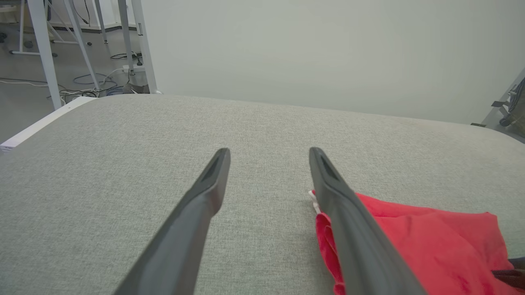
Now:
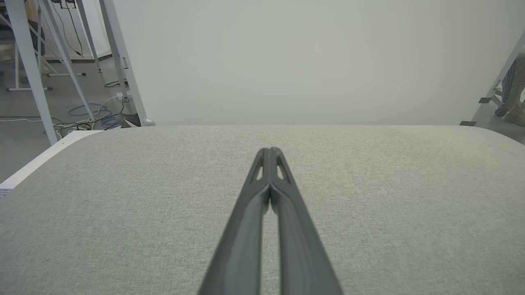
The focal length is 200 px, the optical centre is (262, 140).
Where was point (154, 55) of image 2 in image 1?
[172, 23]
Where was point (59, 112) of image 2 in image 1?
[63, 79]
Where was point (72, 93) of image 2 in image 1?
[77, 62]
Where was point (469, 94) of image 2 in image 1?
[483, 96]
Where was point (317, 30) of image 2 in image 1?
[342, 13]
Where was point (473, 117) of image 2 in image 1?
[483, 120]
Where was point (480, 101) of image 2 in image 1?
[493, 105]
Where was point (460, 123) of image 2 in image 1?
[470, 123]
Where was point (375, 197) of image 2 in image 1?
[396, 178]
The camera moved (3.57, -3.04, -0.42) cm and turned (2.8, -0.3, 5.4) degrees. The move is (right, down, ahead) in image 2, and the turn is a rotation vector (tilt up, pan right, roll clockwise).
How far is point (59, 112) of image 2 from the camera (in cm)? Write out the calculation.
In image 1: (63, 79)
Lens distortion: too large to triangulate
Depth: about 138.7 cm
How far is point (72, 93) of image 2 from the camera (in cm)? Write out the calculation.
In image 1: (77, 62)
Lens distortion: too large to triangulate
Depth: about 168.1 cm
